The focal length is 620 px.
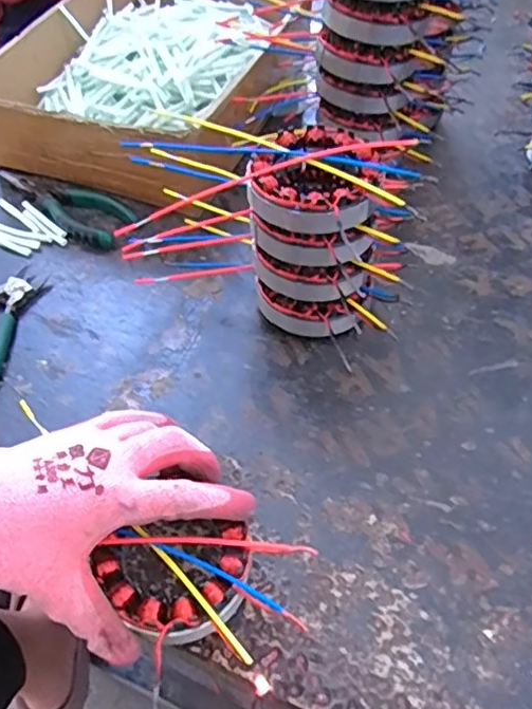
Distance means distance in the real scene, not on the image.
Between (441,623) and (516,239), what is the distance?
1.120ft

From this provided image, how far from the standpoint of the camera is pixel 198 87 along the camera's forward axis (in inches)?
24.01

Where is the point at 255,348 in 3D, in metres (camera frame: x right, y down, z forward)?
(-0.009, -0.005, 0.468)

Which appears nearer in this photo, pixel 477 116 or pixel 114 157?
pixel 114 157

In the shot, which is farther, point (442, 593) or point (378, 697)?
point (442, 593)

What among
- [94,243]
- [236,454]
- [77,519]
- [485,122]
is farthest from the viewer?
[485,122]

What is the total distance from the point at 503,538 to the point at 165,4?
63.6cm

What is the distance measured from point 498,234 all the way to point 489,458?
0.232 metres

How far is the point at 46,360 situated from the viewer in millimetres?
454

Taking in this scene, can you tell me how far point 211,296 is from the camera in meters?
0.500

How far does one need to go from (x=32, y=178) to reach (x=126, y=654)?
0.458m

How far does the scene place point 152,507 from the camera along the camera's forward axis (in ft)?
1.022

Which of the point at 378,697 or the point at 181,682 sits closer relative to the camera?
the point at 378,697

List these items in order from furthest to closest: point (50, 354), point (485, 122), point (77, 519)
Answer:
point (485, 122) → point (50, 354) → point (77, 519)

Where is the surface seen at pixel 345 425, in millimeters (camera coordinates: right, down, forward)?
(53, 47, 423)

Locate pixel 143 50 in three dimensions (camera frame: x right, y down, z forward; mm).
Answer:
(-128, -318, 623)

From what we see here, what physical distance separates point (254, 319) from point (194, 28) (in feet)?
1.213

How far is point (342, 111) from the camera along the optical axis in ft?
1.812

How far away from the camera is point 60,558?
0.293 meters

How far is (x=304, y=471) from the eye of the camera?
1.321ft

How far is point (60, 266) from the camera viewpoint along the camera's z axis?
0.515m

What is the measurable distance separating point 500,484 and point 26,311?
14.47 inches

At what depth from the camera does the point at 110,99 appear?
0.617 meters
